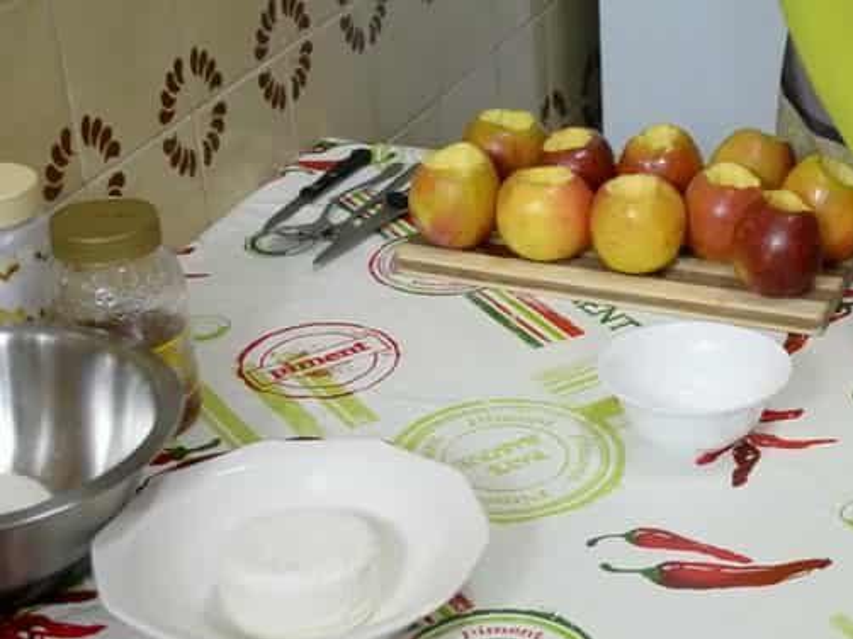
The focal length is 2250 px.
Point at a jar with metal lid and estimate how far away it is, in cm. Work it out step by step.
Pixel: (124, 282)
Endpoints: (72, 204), (199, 407)
Size in pixels = √((199 - 72)² + (407 - 204)²) = 239 px
Real size ≈ 15.5 cm
Depth = focal length × real size / size in pixels = 2250 × 15.5 / 239 = 145.9 cm
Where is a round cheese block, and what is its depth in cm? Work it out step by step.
Pixel: (301, 575)
Endpoints: (218, 592), (381, 554)
Size in pixels = √((381 - 218)² + (592 - 554)²) = 167 px
Real size ≈ 9.5 cm
Depth = focal length × real size / size in pixels = 2250 × 9.5 / 167 = 128.0 cm
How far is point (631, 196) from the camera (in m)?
1.657
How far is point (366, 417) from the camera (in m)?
1.506
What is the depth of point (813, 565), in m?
1.351
